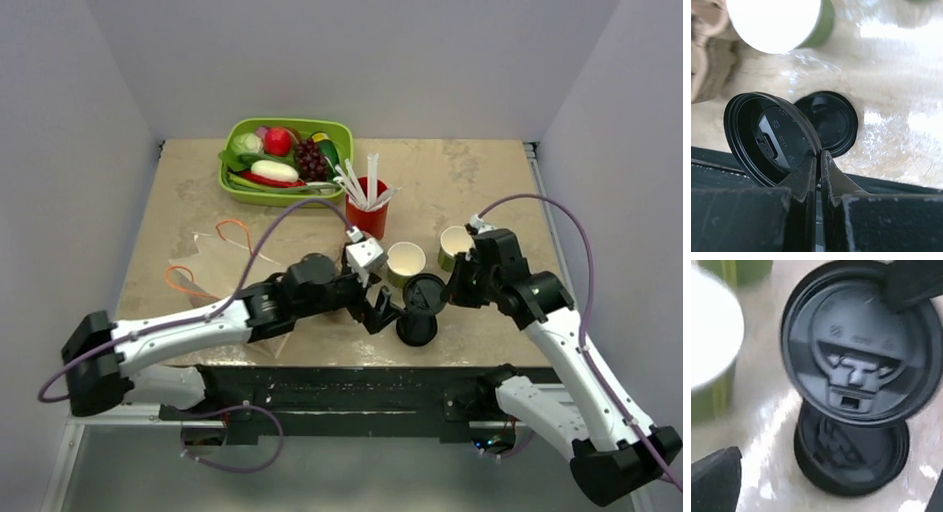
Question: distance camera the black lid at x=861, y=341
Give it in m.
Answer: 0.246

Question: distance camera the spot at pixel x=864, y=272
Give it in m.
Answer: 0.241

Question: distance camera the spot at pixel x=756, y=465
Give it in m.
Answer: 0.366

Question: distance camera the spot at pixel x=736, y=340
Give it in m.
Answer: 0.288

